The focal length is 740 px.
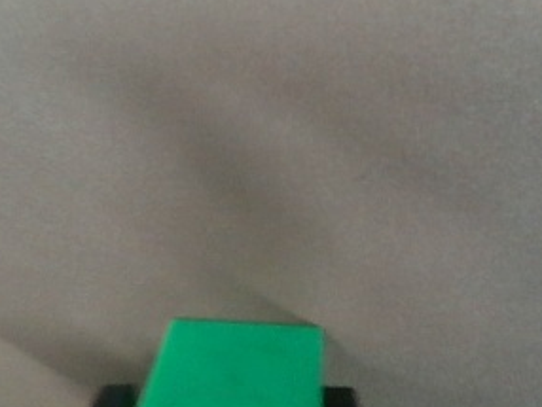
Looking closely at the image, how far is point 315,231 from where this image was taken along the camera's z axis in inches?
6.16

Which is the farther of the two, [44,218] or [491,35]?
[44,218]

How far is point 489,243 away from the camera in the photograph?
154mm

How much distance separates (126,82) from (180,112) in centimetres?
1.3

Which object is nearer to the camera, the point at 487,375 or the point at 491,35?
the point at 491,35

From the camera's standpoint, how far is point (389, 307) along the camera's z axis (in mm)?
162

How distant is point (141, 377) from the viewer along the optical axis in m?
0.174

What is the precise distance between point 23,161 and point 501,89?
3.91 inches

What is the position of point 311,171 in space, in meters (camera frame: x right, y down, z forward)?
(0.008, -0.007, 0.151)

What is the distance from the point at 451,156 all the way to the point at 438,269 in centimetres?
2.6

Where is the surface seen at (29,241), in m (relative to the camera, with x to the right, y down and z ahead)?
(-0.054, 0.008, 0.163)

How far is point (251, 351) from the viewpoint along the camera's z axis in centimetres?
15.5

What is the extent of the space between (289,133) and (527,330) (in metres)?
0.068

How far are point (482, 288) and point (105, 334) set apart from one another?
86 millimetres

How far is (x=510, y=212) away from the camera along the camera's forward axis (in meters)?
0.151

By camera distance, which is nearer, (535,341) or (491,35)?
(491,35)

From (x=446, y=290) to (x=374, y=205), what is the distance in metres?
0.025

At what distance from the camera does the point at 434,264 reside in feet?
0.515

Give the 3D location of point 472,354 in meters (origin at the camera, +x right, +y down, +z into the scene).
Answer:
(0.045, 0.034, 0.165)

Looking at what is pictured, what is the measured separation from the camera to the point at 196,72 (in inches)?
5.73

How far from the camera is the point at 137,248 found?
16.2 cm
